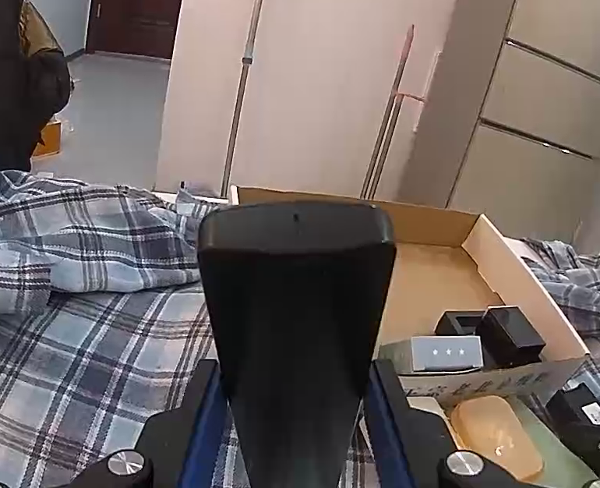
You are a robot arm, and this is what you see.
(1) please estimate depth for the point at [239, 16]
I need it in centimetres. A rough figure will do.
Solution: Maybe 152 cm.
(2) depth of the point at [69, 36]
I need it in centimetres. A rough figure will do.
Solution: I'd say 340 cm.
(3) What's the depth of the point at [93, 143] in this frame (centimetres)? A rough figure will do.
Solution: That's 223 cm.
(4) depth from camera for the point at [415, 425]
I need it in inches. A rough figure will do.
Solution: The depth is 4 in.
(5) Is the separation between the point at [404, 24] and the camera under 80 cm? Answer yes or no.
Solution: No.
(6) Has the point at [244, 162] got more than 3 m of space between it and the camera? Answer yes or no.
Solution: No.
